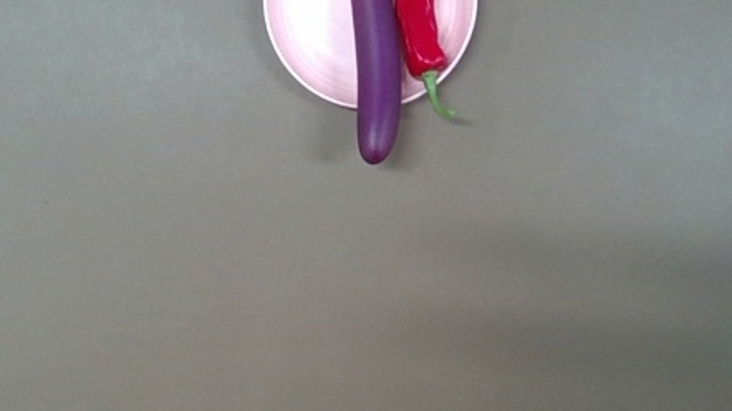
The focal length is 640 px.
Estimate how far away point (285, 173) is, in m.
0.65
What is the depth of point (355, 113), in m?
0.64
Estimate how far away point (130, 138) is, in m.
0.64
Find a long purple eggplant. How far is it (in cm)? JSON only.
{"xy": [378, 62], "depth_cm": 57.1}
